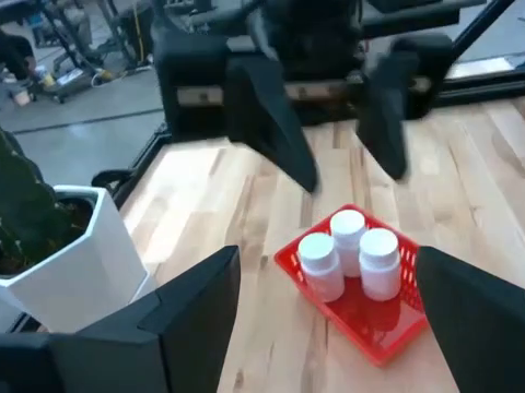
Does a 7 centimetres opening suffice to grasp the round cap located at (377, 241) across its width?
Yes.
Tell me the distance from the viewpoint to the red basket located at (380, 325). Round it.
36 centimetres.
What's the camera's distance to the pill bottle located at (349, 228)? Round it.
37 centimetres.
